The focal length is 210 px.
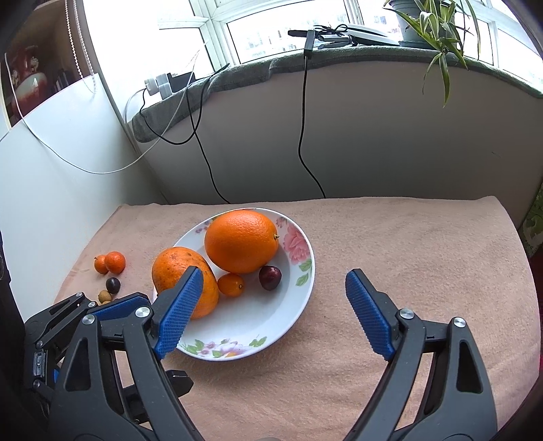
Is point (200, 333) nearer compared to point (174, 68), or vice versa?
point (200, 333)

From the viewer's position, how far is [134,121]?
430 mm

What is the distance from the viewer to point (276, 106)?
1.083ft

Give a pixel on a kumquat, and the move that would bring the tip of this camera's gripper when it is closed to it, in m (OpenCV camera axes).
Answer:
[231,285], offset (-0.041, 0.033, 0.063)

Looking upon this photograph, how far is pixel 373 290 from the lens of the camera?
86 millimetres

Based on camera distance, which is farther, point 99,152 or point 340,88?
point 99,152

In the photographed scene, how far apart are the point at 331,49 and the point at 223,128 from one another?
0.253 meters

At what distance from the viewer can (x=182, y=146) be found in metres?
0.445

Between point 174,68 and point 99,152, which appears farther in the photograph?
point 174,68

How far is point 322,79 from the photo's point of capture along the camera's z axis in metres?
0.277

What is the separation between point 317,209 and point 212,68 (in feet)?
3.502

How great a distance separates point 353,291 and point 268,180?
0.367 meters

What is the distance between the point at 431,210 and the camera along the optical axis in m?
0.208

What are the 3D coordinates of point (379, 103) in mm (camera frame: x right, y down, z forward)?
(175, -181, 275)

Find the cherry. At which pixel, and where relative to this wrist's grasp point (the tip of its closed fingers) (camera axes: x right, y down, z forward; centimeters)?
(270, 277), offset (-0.3, 2.3, 5.9)

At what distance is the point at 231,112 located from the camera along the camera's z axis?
1.174ft

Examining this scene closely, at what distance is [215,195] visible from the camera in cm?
52.6

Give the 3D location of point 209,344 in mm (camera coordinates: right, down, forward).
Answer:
(-55, 113, 150)

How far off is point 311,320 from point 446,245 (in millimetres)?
167
